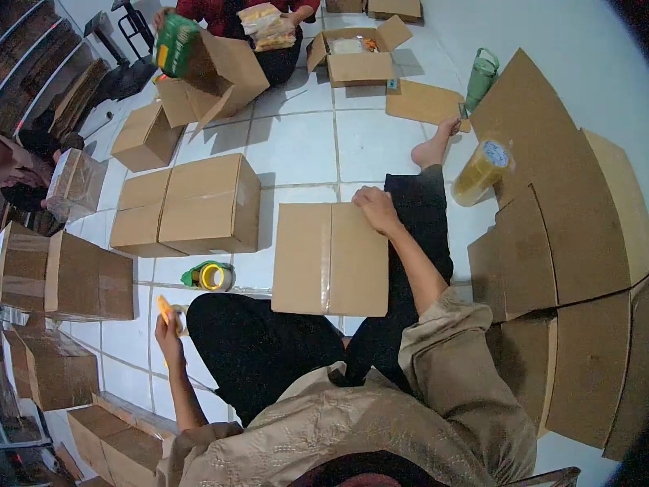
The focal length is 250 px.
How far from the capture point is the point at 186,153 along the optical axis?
0.800 m

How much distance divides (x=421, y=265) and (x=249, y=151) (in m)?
0.672

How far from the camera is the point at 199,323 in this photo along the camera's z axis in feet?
1.570

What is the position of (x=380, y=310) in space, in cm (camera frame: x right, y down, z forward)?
(10.7, 12.8, 45.8)

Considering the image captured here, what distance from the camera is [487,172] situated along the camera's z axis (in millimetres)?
501

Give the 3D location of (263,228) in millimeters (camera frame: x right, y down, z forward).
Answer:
(-178, -43, 715)

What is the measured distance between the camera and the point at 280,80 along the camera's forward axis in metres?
0.871

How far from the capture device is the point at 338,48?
76.0cm

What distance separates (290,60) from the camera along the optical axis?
848mm

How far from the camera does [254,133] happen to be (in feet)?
2.656

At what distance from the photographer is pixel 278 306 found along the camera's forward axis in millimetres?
475

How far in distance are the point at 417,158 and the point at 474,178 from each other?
0.672ft

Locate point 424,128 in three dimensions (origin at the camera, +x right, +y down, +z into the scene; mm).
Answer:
(352, -397, 758)

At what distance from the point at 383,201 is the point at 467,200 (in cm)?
36.5

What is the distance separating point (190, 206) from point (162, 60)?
0.531m

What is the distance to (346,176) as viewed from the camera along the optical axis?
2.403 feet

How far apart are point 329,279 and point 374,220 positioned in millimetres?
141

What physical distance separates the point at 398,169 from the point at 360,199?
337mm
